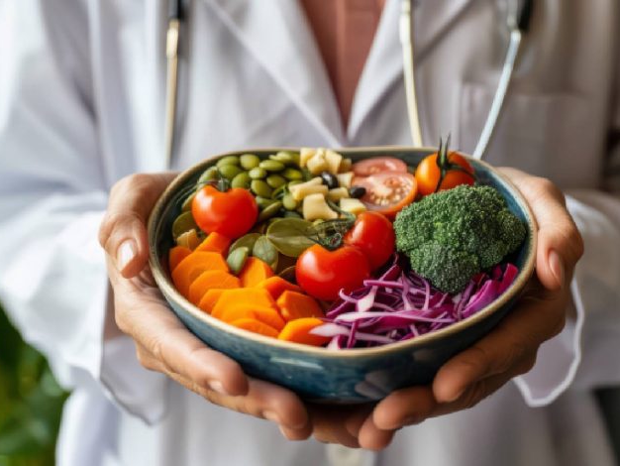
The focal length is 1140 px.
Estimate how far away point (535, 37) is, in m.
0.714
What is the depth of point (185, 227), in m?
0.605
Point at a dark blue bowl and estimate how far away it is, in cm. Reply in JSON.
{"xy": [324, 362], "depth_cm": 49.8}
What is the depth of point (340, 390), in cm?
51.4
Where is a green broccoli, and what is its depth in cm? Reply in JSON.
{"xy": [458, 234], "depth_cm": 56.5}
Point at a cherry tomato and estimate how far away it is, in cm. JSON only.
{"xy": [331, 271], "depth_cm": 56.1}
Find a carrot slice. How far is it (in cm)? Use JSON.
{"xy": [254, 314], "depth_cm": 53.5}
